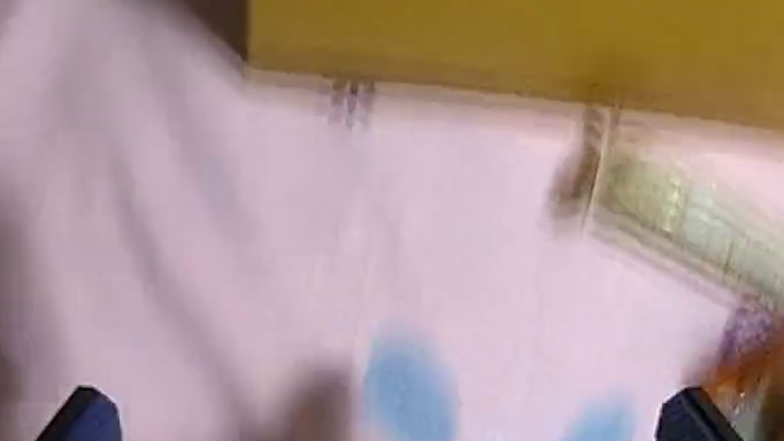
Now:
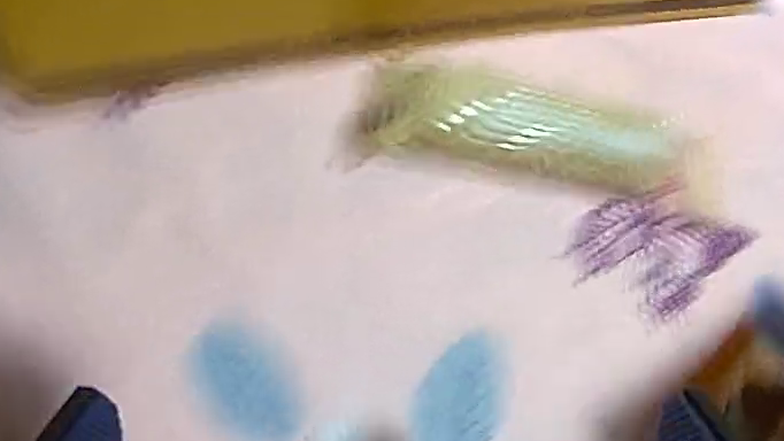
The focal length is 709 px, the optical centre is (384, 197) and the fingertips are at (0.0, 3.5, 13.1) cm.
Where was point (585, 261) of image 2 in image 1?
[718, 360]
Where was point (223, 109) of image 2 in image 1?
[443, 137]
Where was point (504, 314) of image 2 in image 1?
[643, 388]
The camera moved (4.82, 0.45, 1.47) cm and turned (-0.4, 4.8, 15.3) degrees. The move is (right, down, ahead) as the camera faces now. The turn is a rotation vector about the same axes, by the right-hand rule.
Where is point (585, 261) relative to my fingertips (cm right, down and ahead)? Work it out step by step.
Same point in image 1: (718, 360)
Lens distortion: too large to triangulate
Depth ≈ 23.5 cm
Right of the camera ≈ 6.9 cm
Down from the camera ≈ 2.2 cm
From the fingertips = (right, down, depth) − fingertips = (6.9, 2.2, 23.5) − (0.0, 3.5, 13.1) = (6.9, -1.3, 10.4) cm
Between the fingers? no
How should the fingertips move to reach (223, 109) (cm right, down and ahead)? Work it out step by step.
Same point in image 1: (443, 137)
Lens distortion: small
Corrected for the turn = (443, 137) rotated by (0.4, -4.8, -15.3) degrees = (366, 127)
Disparity in x = 366 − 223 = 143 px
Pixels from centre = 366 − 384 = -18 px
Depth = (focal length × move right − pixels from centre × move ahead) / disparity = (709 × 4.82 − (-18) × 1.47) / 143 = (3417.38 − (-26.46)) / 143 = 3443.84 / 143 = 24.1 cm
Right of the camera ≈ -5.6 cm
Down from the camera ≈ -3.1 cm
From the fingertips = (right, down, depth) − fingertips = (-5.6, -3.1, 24.1) − (0.0, 3.5, 13.1) = (-5.6, -6.6, 11.0) cm
Between the fingers? no
